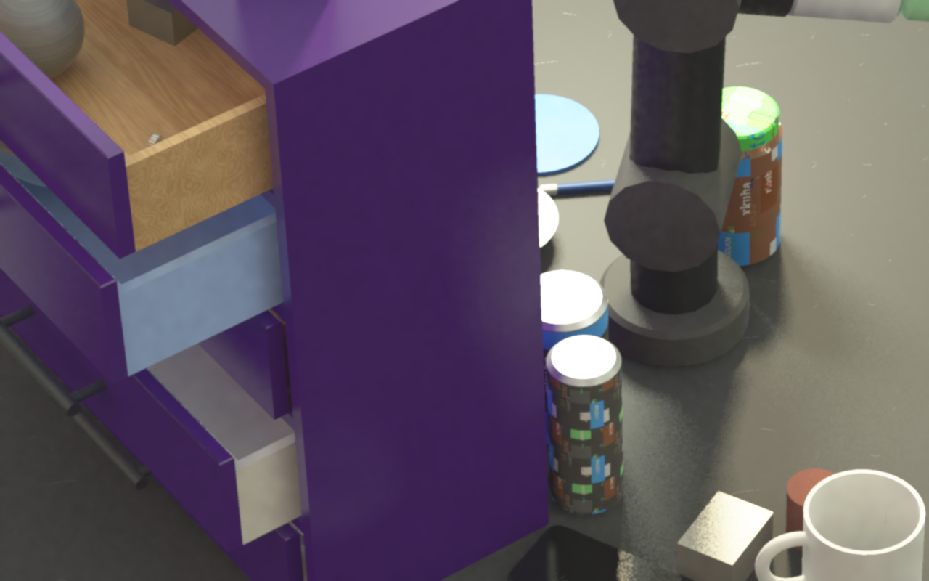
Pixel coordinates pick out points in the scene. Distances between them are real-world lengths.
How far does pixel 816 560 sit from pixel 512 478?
225 millimetres

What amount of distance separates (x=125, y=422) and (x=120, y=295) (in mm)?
275

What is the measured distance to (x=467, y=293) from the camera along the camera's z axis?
279.4cm

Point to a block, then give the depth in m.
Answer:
[724, 540], 2.921 m

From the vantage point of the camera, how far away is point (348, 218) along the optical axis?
2683 mm

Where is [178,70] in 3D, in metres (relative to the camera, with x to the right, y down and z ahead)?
(-0.190, -0.145, 2.744)

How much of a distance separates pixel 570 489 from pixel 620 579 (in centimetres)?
8.2

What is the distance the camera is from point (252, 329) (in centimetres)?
274.0

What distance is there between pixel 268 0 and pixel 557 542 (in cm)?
52.1

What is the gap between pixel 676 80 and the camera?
295.1 centimetres

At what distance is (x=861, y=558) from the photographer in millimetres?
2848

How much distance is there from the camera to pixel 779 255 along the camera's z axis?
125.95 inches

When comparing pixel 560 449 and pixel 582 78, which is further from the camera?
pixel 582 78

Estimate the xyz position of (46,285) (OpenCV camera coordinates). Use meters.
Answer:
(-0.271, -0.003, 2.689)

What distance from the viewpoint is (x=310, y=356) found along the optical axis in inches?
107.66

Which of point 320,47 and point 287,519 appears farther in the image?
point 287,519

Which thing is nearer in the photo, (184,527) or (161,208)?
(161,208)

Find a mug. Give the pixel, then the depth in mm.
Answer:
[856,531], 2943 mm

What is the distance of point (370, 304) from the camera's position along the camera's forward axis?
2742 mm
